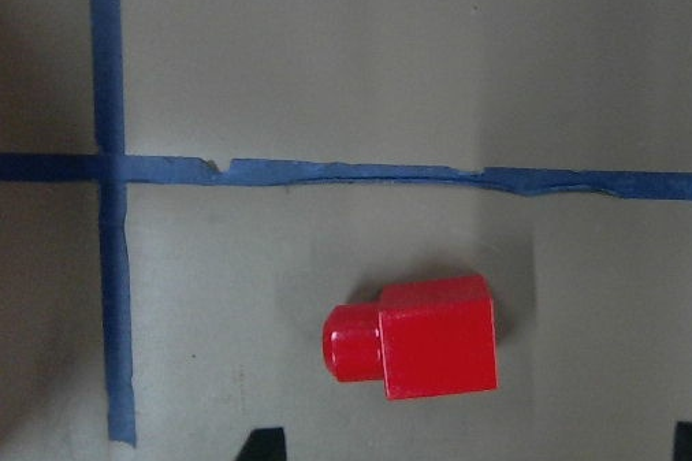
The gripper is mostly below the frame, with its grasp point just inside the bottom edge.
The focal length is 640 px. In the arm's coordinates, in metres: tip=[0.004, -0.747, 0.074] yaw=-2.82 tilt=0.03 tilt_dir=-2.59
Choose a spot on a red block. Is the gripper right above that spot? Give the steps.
Red block: at (424, 339)
Going straight down, the gripper lands at: (461, 375)
Error right in the picture: about -0.011 m
Error up in the picture: about 0.012 m
Picture right, in the arm's axes = (cos(yaw), sin(yaw)) = (cos(-2.82), sin(-2.82)) = (-0.949, -0.316)
Picture up, in the arm's axes = (-sin(yaw), cos(yaw)) = (0.316, -0.949)
Move = error right * picture right + error up * picture up = -0.011 * (-0.949, -0.316) + 0.012 * (0.316, -0.949) = (0.014, -0.008) m
Goal = tip + move = (0.004, -0.747) + (0.014, -0.008) = (0.018, -0.755) m
Length of the move = sqrt(0.014^2 + (-0.008)^2) = 0.016 m
Lined up (within 0.02 m)? 0.016 < 0.02, so yes
